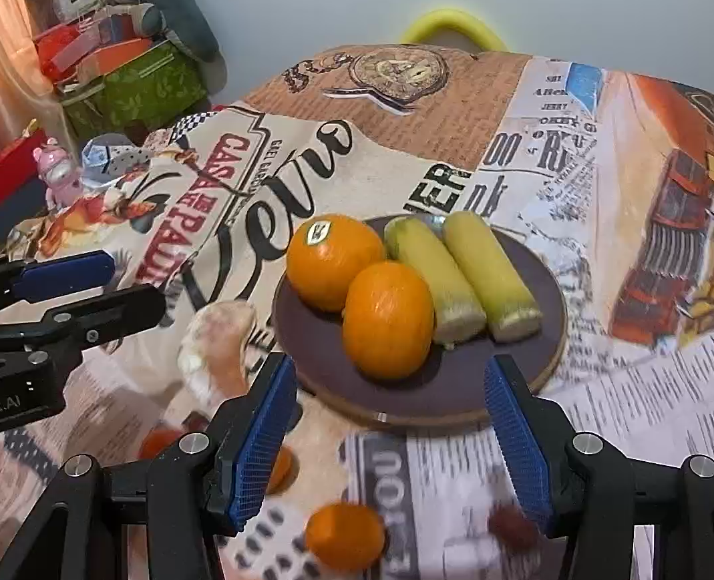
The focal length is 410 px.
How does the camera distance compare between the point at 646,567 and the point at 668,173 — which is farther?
the point at 668,173

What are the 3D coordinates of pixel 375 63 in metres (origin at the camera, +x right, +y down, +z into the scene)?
(0.020, -0.297, 0.485)

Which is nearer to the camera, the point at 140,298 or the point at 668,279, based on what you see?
the point at 140,298

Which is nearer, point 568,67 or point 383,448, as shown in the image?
point 383,448

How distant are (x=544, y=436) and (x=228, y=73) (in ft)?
5.545

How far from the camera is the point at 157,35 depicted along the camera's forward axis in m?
1.194

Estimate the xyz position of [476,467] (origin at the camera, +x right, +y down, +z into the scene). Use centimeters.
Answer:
(6.2, 9.6, 20.1)

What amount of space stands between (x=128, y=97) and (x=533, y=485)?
153.7cm

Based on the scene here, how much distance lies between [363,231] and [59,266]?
0.596 ft

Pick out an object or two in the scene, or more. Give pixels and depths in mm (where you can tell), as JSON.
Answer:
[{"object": "dark round plate", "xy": [533, 289]}, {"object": "small dark red fruit", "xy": [511, 529], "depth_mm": 175}, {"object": "small orange fruit", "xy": [344, 536], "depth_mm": 165}]

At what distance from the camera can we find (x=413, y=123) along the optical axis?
1.414 feet

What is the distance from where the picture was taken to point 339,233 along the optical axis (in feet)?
0.833

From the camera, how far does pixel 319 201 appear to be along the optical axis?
14.93 inches

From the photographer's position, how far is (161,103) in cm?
129.3

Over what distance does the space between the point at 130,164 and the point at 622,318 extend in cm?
76.1

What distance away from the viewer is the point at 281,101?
478 millimetres

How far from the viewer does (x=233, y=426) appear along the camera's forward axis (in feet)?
0.277

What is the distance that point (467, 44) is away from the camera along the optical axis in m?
1.043
